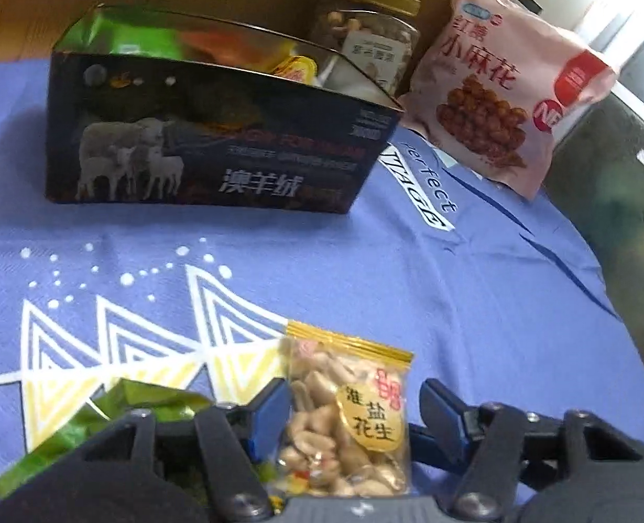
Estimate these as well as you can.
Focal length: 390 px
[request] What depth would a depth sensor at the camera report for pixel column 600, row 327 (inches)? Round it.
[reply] 14 inches
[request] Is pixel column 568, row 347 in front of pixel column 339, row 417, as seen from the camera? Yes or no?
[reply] no
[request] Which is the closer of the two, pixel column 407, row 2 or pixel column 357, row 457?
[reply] pixel column 357, row 457
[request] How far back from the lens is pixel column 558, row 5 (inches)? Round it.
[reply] 17 inches
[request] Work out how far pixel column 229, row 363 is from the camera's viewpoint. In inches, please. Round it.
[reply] 6 inches
